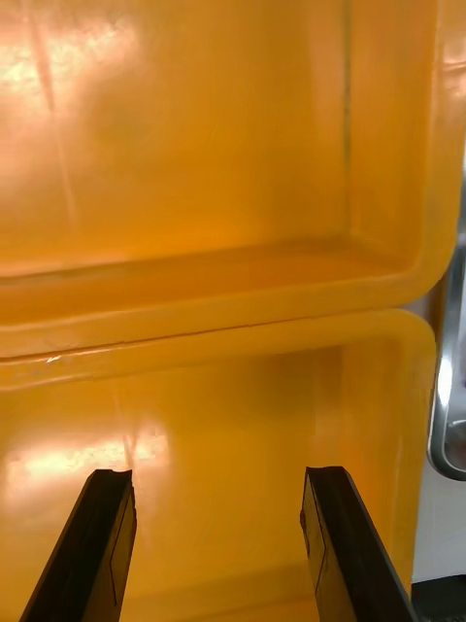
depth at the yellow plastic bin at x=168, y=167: 20.2 cm.
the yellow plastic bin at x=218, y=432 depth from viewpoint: 26.0 cm.
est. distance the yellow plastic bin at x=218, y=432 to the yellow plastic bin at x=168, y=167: 17.2 cm.
